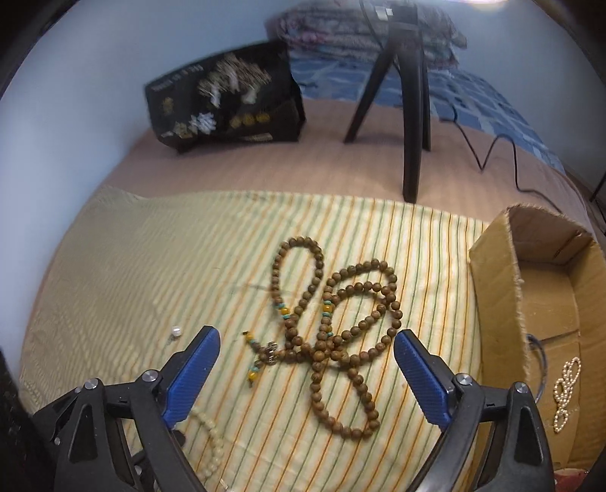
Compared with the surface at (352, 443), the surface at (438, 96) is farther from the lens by 29.6 centimetres.
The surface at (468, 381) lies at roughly 6.1 centimetres from the camera.
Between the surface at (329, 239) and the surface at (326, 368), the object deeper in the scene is the surface at (329, 239).
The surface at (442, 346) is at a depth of 13.3 centimetres.
